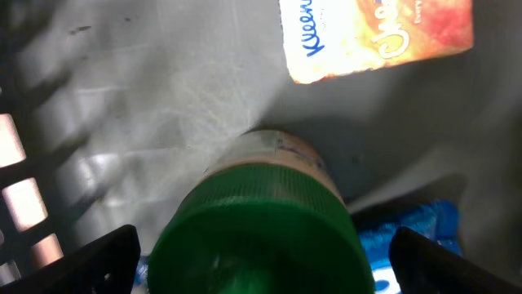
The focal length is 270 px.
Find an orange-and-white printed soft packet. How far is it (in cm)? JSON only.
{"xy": [348, 36], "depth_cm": 10.5}
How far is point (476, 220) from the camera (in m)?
0.149
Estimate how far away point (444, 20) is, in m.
0.101
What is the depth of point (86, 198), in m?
0.165
